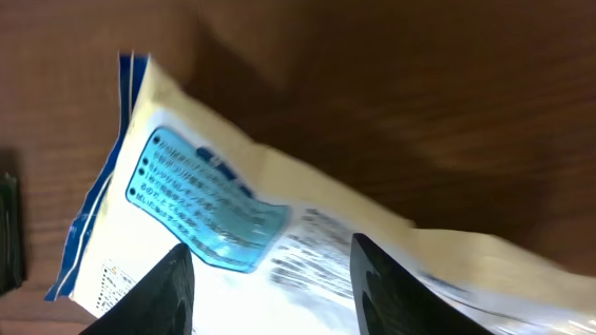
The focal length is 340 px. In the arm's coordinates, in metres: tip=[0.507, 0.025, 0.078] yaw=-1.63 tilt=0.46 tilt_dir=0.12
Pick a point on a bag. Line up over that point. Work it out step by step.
Bag: pixel (195, 186)
Going straight down, the gripper lands at: (276, 213)
Offset right in the picture ≈ -0.027 m
Offset up in the picture ≈ 0.018 m
Picture right, in the arm's axes = (cos(yaw), sin(yaw)) = (cos(-1.63), sin(-1.63)) = (-0.059, -0.998)
Picture up, in the arm's axes = (-sin(yaw), cos(yaw)) = (0.998, -0.059)
Move = offset right · picture right + offset up · picture up = -0.027 · (-0.059, -0.998) + 0.018 · (0.998, -0.059) = (0.020, 0.026) m
Target = tip + move = (0.507, 0.025) + (0.020, 0.026) = (0.527, 0.051) m
Distance to move = √(0.020² + 0.026²) = 0.033 m
Lined up before the move (within 0.02 m)? 0.033 ≥ 0.02, so no
